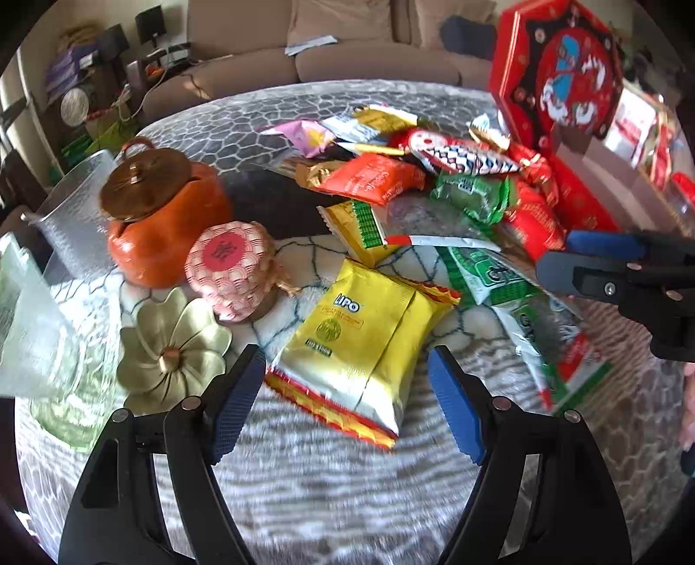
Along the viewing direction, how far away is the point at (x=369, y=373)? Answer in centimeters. 11.4 cm
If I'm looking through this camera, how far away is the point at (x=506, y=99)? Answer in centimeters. 20.3 cm
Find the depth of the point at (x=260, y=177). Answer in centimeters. 22.0 cm
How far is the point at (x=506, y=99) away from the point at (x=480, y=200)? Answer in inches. 7.0 in
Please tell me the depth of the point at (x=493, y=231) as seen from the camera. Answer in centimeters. 15.2 cm
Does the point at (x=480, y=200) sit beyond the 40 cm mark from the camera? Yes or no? No
